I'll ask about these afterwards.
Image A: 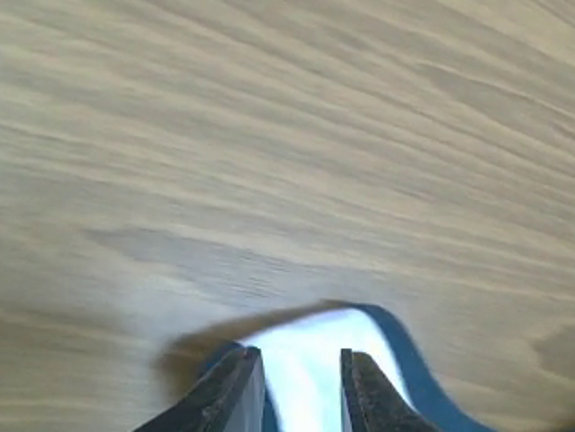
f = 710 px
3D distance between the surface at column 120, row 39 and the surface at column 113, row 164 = 3.9 centimetres
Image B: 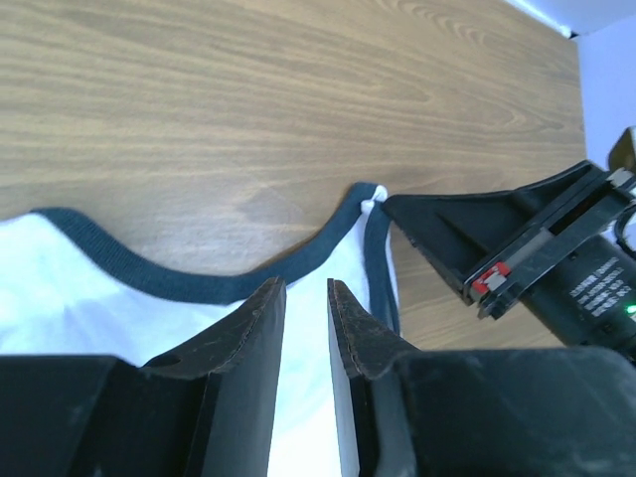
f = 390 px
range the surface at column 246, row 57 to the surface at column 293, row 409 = 22.3 centimetres
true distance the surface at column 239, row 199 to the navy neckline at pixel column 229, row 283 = 5.1 centimetres
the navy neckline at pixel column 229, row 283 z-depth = 22.1 centimetres
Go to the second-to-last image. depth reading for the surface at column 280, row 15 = 25.3 centimetres
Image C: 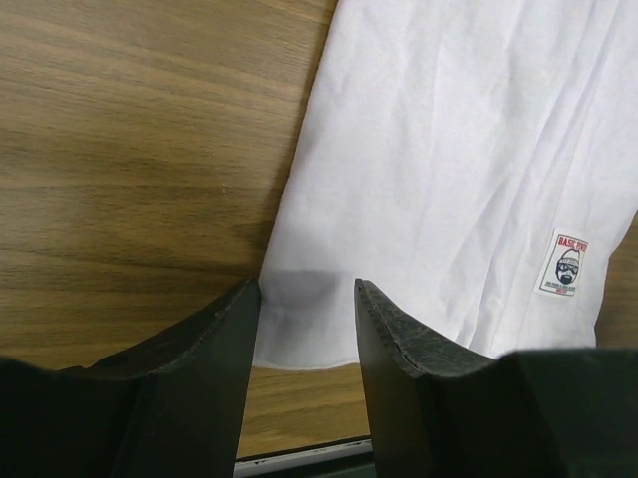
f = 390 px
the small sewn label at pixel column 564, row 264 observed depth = 23.9 centimetres
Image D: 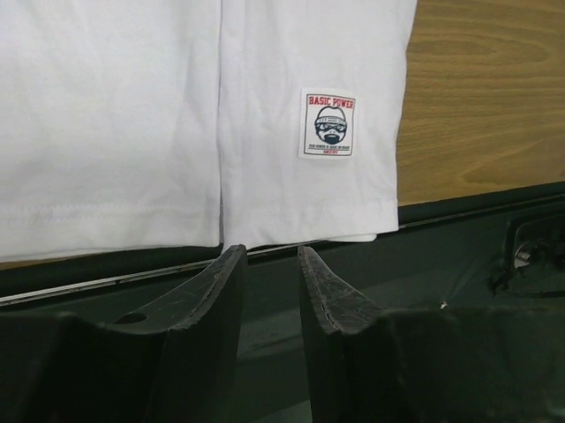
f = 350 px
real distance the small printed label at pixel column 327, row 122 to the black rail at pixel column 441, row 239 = 15.2 centimetres
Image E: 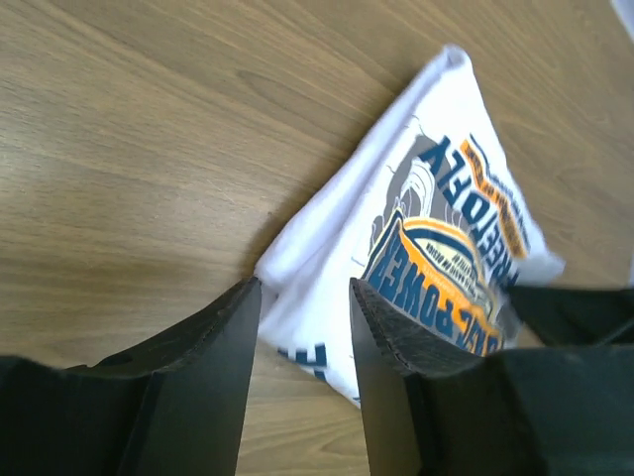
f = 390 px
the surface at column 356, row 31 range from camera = 24.7 centimetres
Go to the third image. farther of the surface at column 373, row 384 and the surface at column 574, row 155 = The surface at column 574, row 155
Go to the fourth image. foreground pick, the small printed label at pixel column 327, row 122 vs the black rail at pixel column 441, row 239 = The small printed label
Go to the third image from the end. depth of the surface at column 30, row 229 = 12.1 centimetres
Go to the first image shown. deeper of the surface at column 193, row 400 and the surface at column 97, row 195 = The surface at column 97, row 195
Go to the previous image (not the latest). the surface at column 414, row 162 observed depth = 25.5 centimetres
